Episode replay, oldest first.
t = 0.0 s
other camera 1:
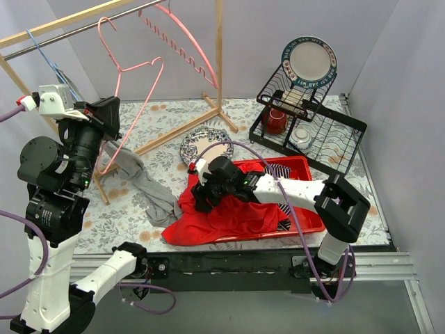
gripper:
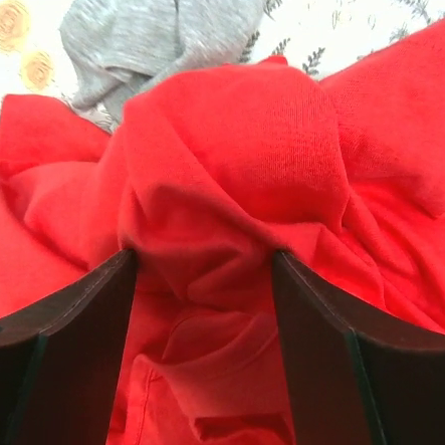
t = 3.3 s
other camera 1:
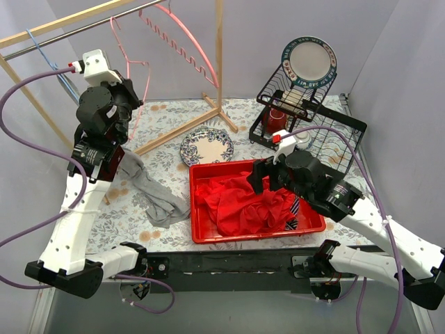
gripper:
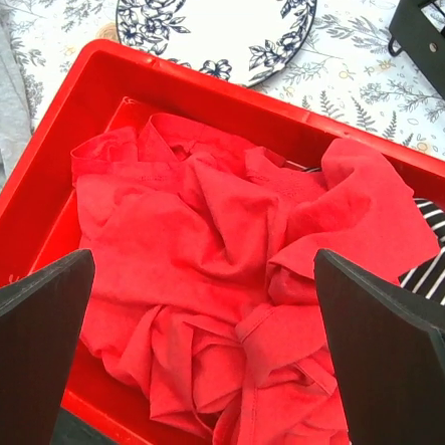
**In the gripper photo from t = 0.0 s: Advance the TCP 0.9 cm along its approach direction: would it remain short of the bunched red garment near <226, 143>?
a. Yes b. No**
a.

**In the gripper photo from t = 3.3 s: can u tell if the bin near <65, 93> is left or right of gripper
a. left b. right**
a.

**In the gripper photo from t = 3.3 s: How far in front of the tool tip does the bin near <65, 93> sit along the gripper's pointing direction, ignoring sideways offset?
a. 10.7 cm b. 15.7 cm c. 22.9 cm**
c.

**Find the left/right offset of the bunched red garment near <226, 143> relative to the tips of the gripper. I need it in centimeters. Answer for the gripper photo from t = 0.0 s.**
0.8 cm to the right

